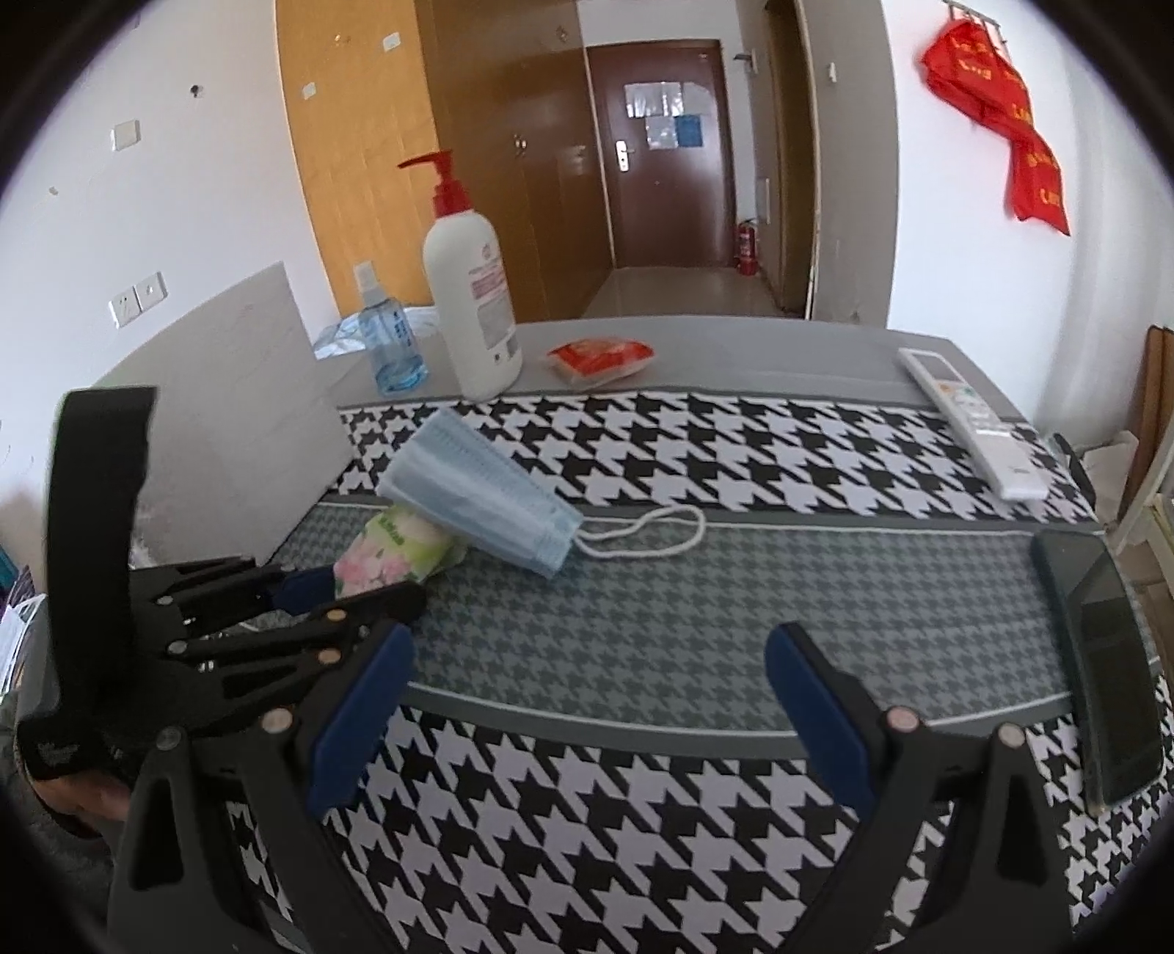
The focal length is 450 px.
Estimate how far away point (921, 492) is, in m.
0.21
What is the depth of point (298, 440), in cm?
25.1
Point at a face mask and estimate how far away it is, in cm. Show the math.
Location: (450, 475)
Endpoints: (395, 453), (657, 556)
Size in pixels = √((657 - 395)² + (556 - 453)²) = 282 px
Physical size ≈ 12.7 cm
Distance from the camera = focal length × physical size / size in pixels = 450 × 12.7 / 282 = 20.3 cm
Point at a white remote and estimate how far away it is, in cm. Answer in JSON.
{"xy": [939, 382], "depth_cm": 25.9}
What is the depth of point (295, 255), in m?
1.15
